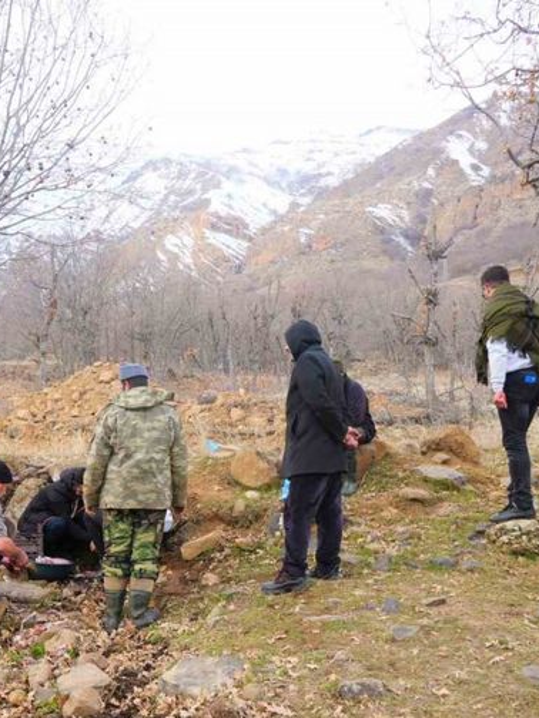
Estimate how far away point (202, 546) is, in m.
6.957
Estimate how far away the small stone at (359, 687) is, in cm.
400.0
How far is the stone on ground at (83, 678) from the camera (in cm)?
439.5
